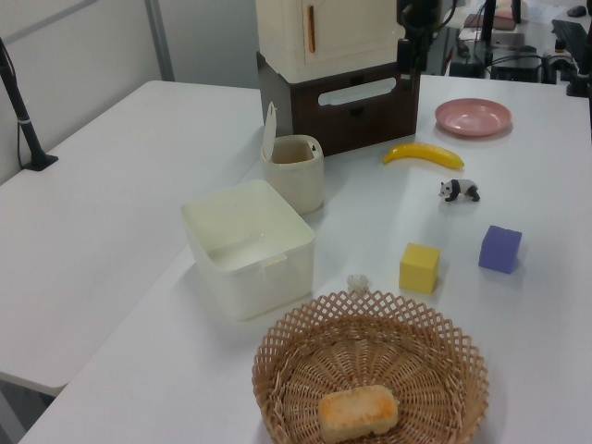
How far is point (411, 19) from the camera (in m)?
1.009
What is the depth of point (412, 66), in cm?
104.7
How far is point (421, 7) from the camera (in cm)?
99.2
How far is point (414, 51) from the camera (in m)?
1.053
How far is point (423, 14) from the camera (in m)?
0.999
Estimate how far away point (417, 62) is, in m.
1.136
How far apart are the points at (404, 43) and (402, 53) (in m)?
0.020
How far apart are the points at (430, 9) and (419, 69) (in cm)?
16.1
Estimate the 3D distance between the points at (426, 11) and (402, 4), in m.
0.045
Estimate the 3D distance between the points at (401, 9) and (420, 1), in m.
0.035
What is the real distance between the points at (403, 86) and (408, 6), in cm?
14.4
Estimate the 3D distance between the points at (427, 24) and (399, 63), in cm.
8.3
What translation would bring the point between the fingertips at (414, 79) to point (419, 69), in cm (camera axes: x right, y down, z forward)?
1.5, -2.6, 2.8
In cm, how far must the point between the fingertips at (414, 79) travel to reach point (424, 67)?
4.2
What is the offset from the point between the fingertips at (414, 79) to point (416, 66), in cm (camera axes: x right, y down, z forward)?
0.9, -3.3, 2.6
